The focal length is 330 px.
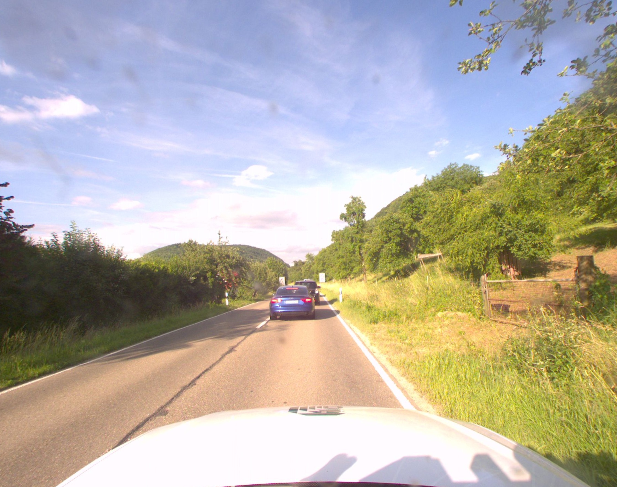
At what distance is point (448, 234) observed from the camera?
1696 centimetres

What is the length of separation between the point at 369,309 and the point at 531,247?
8.31 m

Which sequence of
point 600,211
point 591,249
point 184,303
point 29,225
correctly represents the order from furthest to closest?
point 184,303
point 591,249
point 600,211
point 29,225

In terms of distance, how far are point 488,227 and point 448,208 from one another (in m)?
2.17

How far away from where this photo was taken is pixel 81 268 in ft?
42.9

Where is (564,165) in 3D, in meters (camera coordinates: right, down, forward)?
(2.30, -0.68, 3.07)

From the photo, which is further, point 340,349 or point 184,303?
point 184,303

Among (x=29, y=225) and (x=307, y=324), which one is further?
(x=307, y=324)

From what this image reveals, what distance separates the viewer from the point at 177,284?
906 inches

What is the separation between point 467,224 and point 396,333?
9490mm

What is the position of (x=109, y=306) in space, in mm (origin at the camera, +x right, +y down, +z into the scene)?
(-9133, 2865, 15092)

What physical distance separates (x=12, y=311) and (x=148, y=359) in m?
7.43

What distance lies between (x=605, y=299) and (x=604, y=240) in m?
18.3

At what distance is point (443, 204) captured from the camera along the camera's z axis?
1701 cm

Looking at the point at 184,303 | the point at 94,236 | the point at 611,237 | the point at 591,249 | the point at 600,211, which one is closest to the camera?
the point at 94,236

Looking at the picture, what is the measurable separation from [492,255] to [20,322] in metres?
18.7

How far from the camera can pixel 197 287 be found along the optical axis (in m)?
24.8

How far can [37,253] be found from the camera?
12100mm

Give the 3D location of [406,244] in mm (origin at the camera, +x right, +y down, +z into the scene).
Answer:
(9876, 140, 33533)

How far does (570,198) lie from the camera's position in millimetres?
18096

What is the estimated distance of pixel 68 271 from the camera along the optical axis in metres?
12.8

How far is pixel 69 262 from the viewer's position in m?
13.2

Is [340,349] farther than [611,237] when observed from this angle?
No
